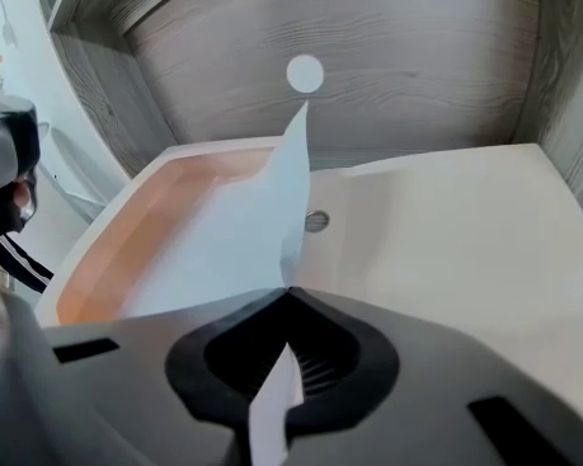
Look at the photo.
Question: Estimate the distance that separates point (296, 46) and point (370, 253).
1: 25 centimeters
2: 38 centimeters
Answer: 1

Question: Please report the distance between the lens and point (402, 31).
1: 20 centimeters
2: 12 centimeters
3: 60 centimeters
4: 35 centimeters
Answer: 2

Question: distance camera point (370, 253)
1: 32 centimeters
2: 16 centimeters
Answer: 2

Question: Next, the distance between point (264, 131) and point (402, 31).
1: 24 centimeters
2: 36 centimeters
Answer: 1

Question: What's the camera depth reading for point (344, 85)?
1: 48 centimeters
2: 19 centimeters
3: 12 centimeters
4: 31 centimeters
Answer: 2

